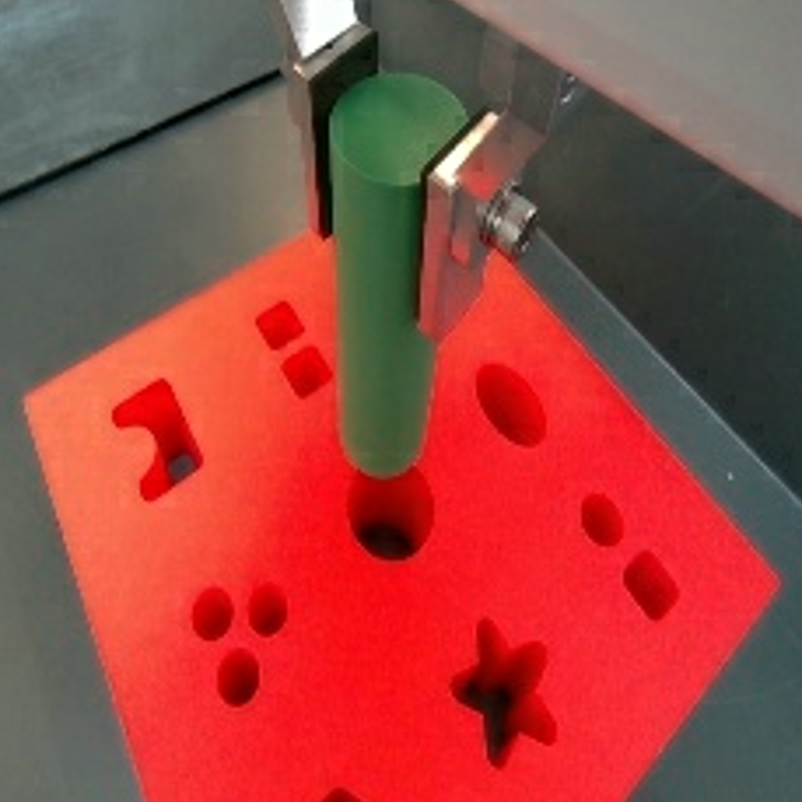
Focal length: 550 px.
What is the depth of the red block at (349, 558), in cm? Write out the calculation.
True span ≈ 24.0 cm
Endpoints: (95, 638), (673, 458)
Span in the image = √((673 - 95)² + (638 - 458)²) = 605 px
Distance from the camera = focal length × true span / span in the image = 550 × 24.0 / 605 = 21.8 cm
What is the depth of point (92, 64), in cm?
37.4
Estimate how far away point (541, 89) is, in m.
0.10
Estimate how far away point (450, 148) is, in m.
0.11
